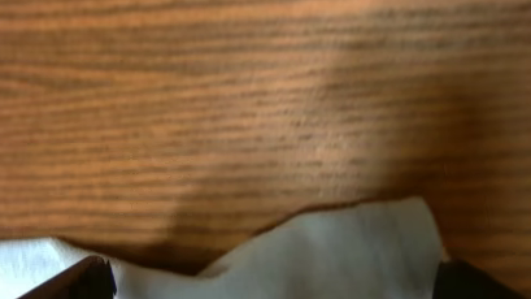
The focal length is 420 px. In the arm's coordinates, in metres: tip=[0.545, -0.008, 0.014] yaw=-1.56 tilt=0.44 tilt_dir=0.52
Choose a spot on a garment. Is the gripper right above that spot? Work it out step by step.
Garment: at (316, 295)
Going straight down, the gripper lands at: (287, 253)
Error right in the image ≈ 0.008 m
Error up in the image ≈ -0.011 m
Image right, in the arm's axes = (cos(yaw), sin(yaw)) = (cos(-1.56), sin(-1.56)) = (0.011, -1.000)
Image up, in the arm's axes = (-sin(yaw), cos(yaw)) = (1.000, 0.011)
Move = error right * image right + error up * image up = 0.008 * (0.011, -1.000) + (-0.011) * (1.000, 0.011) = (-0.011, -0.008) m
Goal = tip + move = (0.545, -0.008) + (-0.011, -0.008) = (0.534, -0.016) m
Distance to move = sqrt((-0.011)^2 + (-0.008)^2) = 0.014 m
Lined up (within 0.02 m)? 0.014 < 0.02, so yes
